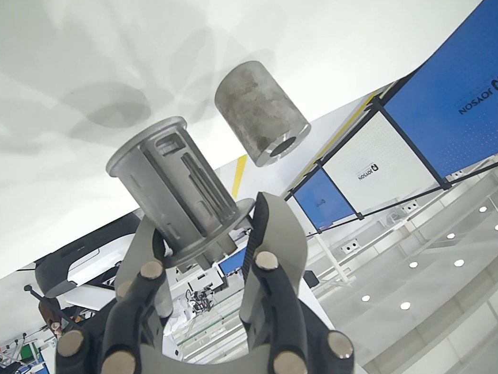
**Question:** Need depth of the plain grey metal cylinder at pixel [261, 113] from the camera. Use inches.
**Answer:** 5.0in

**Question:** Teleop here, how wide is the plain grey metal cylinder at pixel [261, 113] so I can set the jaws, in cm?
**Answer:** 3.9cm

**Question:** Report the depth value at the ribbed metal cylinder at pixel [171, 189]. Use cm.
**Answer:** 9.4cm

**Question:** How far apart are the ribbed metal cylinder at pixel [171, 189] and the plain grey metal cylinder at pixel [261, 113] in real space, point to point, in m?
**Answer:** 0.071m

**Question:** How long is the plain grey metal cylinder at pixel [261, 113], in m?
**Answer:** 0.061m

